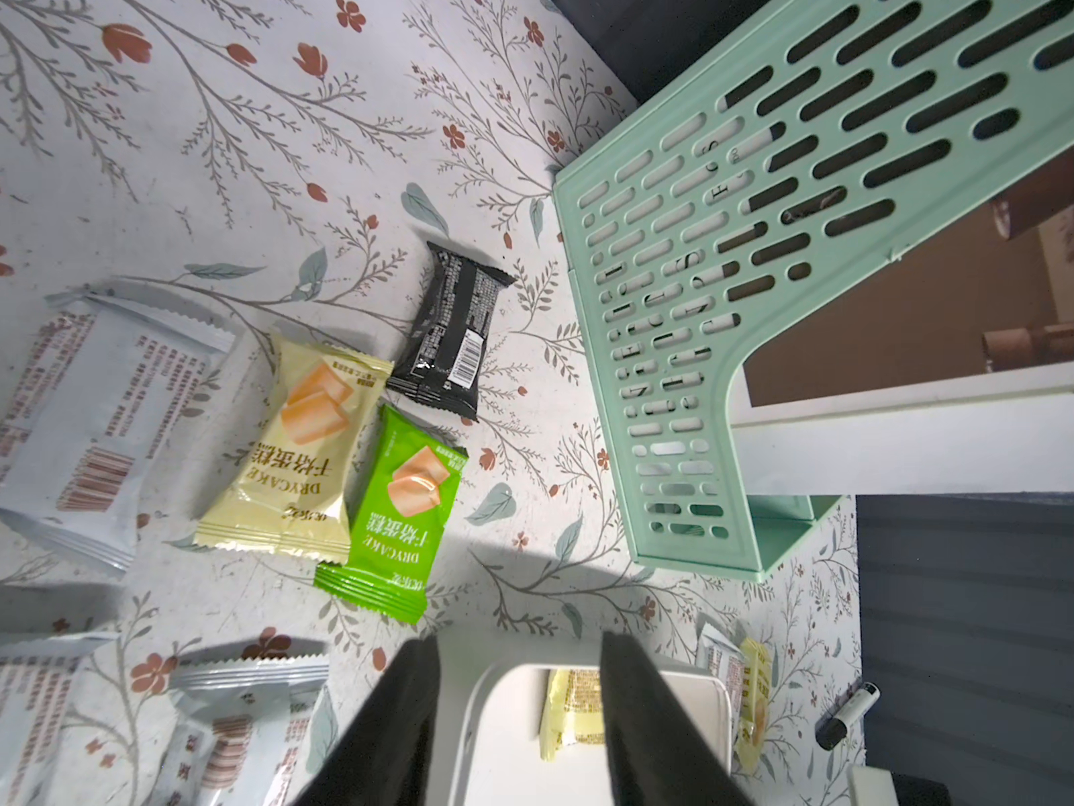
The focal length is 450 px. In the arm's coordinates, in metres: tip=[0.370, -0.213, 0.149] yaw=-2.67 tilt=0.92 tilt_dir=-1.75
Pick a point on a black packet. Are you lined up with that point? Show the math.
Black packet: pixel (452, 338)
Spot straight below the gripper: (331, 586)
Gap right in the image ≈ 0.049 m
Gap up in the image ≈ 0.109 m
Image right, in the arm's axes = (cos(yaw), sin(yaw)) = (cos(-2.67), sin(-2.67)) = (-0.891, -0.454)
Image up, in the arm's axes = (-sin(yaw), cos(yaw)) = (0.454, -0.891)
Move = gap right * image right + gap up * image up = 0.049 * (-0.891, -0.454) + 0.109 * (0.454, -0.891) = (0.006, -0.119) m
New position = tip + move = (0.370, -0.213) + (0.006, -0.119) = (0.376, -0.332) m
Length of the move = sqrt(0.006^2 + (-0.119)^2) = 0.119 m
Lined up (within 0.02 m)? 0.119 >= 0.02, so no
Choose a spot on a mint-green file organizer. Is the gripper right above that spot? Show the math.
Mint-green file organizer: pixel (672, 314)
Spot straight below the gripper: (331, 586)
Gap right in the image ≈ 0.164 m
Gap up in the image ≈ 0.133 m
Image right, in the arm's axes = (cos(yaw), sin(yaw)) = (cos(-2.67), sin(-2.67)) = (-0.891, -0.454)
Image up, in the arm's axes = (-sin(yaw), cos(yaw)) = (0.454, -0.891)
Move = gap right * image right + gap up * image up = 0.164 * (-0.891, -0.454) + 0.133 * (0.454, -0.891) = (-0.086, -0.193) m
New position = tip + move = (0.370, -0.213) + (-0.086, -0.193) = (0.284, -0.406) m
Length of the move = sqrt((-0.086)^2 + (-0.193)^2) = 0.211 m
Lined up (within 0.02 m)? 0.211 >= 0.02, so no
